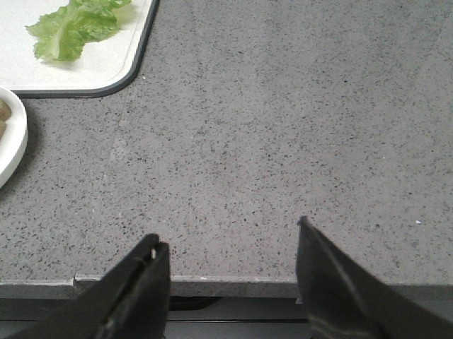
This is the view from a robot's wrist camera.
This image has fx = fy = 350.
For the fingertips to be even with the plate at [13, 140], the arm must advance 21.8 cm.
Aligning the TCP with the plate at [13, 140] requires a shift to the left.
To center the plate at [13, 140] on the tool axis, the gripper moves 20.4 cm to the left and 2.8 cm down.
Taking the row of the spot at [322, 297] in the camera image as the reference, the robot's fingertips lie above it.
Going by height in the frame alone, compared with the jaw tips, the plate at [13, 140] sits higher.
